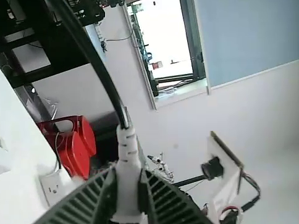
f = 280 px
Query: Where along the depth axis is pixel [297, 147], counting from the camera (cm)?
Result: About 277.3 centimeters.
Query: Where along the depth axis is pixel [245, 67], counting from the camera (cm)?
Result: About 223.5 centimeters.
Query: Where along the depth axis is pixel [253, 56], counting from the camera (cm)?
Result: About 220.0 centimeters.
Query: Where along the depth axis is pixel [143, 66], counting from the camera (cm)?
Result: About 214.0 centimeters.
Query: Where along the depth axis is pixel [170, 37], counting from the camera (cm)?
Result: About 215.1 centimeters.
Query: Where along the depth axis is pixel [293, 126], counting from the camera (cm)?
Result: About 262.9 centimeters.
